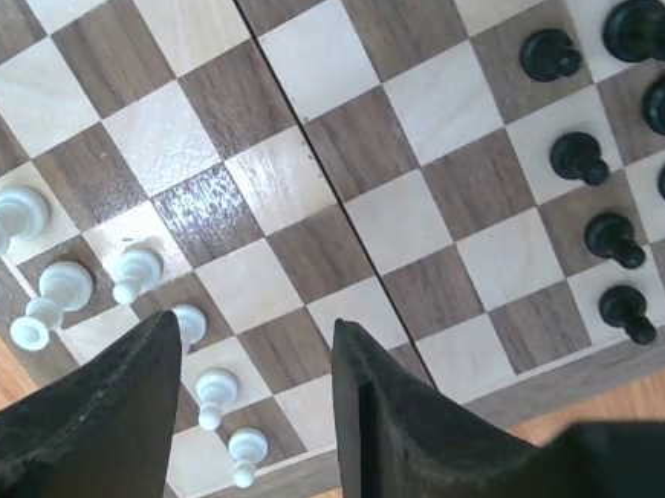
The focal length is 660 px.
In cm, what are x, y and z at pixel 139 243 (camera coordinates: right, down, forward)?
(-6.9, -0.2, 23.1)

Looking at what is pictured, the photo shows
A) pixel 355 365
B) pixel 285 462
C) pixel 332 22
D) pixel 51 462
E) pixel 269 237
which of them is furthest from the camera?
pixel 285 462

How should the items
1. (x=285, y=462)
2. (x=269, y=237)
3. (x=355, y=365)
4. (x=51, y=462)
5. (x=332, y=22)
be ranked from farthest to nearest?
(x=285, y=462), (x=269, y=237), (x=332, y=22), (x=355, y=365), (x=51, y=462)

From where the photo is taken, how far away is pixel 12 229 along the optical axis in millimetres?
213

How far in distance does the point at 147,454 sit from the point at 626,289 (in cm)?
18.6

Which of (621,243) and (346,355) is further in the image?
(621,243)

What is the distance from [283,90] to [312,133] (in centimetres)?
1.7

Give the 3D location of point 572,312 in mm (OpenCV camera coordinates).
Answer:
(86, 23, 244)

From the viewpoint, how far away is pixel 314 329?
246mm

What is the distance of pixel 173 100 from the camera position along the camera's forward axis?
0.211 metres

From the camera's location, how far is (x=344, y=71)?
8.20 inches

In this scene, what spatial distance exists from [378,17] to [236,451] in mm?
170

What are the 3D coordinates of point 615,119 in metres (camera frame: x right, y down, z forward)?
(0.090, -0.041, 0.217)

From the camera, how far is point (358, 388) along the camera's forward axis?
0.099m

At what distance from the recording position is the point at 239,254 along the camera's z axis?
23.3cm

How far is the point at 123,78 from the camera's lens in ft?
0.681

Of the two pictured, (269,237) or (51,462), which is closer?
(51,462)

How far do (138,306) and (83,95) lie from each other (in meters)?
0.079

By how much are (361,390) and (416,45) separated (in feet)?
0.454

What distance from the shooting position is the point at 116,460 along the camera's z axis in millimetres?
91

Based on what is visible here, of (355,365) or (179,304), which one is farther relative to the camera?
(179,304)

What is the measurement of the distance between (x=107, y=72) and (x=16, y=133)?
0.040m

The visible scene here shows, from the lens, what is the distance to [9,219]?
212 millimetres
